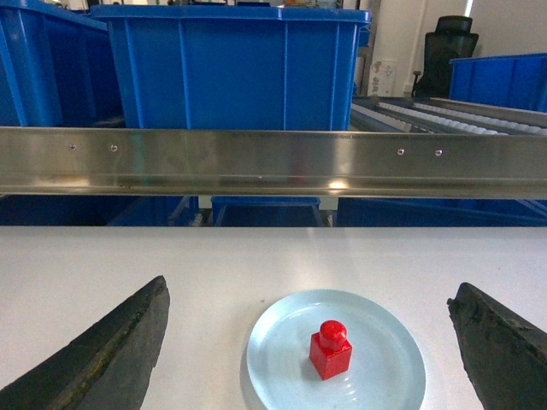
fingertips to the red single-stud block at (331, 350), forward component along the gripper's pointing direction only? Around 14.2 cm forward.
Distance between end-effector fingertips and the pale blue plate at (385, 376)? Distance is 29.9 cm.
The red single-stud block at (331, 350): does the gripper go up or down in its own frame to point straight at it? It's down in the gripper's frame.
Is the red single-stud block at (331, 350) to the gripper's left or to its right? Should be right.
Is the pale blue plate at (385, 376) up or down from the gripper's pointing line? It's down in the gripper's frame.
